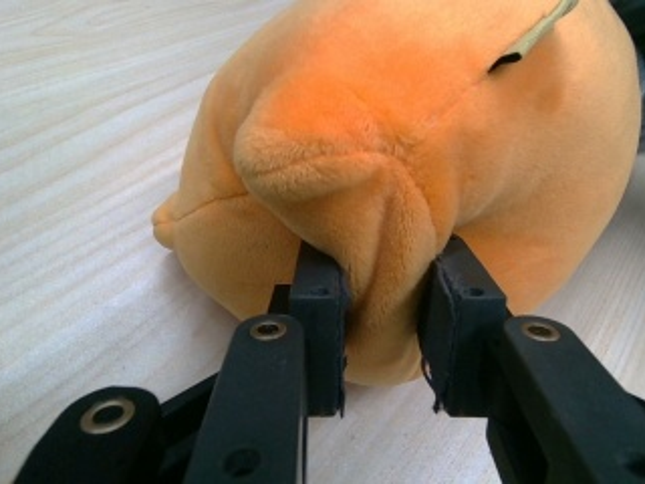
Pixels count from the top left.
Input: Say the depth of point [329, 347]. Answer in millimetres.
Output: 79
Input: Roughly how far is point [450, 321] from point [426, 430] in the actual scene (millimetres)?
Output: 85
Input: Which is further off, point [426, 430] or point [615, 224]?
Output: point [615, 224]
Input: what is distance of point [450, 321] to the camera
Answer in millimetres.
Output: 75
Input: If you measured straight from point [339, 206] to point [329, 347] with a ruler, what would you get (millimetres)?
Output: 26
Input: Point [31, 81] is it farther from camera than point [408, 299]?
Output: Yes.
Input: Say the depth of point [339, 206]. Answer in millimetres.
Output: 83
